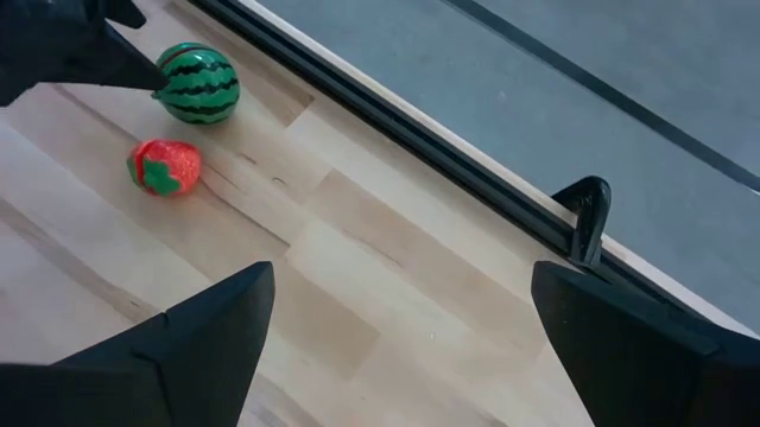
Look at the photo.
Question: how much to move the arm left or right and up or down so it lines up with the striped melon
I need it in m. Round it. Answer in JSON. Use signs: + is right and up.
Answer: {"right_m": -0.15, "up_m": 0.04}

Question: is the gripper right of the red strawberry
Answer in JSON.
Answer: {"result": true}

